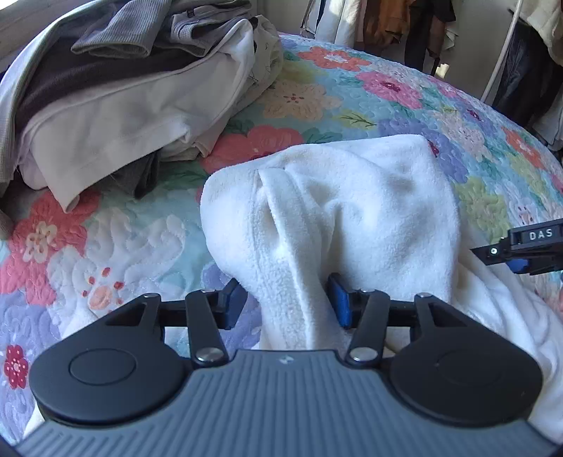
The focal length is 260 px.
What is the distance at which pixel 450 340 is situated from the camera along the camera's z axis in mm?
58

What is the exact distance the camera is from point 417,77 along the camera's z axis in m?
0.582

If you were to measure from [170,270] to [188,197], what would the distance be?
8.1 cm

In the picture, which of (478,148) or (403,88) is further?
(403,88)

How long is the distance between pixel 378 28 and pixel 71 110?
105.6cm

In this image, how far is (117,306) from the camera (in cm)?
18.0

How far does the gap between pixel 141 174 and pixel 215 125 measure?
0.353 feet

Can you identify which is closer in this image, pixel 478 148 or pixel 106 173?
pixel 106 173

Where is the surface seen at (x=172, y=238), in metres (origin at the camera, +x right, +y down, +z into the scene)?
(-0.103, 0.020, 0.226)

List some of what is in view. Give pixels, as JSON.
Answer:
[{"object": "white fleece garment", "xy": [369, 204]}]

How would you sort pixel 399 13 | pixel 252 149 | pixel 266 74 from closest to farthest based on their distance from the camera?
pixel 252 149, pixel 266 74, pixel 399 13

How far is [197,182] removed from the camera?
270 millimetres

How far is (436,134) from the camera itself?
1.285ft

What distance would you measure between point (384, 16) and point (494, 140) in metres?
0.678

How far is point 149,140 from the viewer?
22.9cm

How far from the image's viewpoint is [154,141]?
23.0 cm

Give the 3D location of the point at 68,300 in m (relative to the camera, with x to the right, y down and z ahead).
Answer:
(-0.199, 0.077, 0.172)

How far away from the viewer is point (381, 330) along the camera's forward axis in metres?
0.071
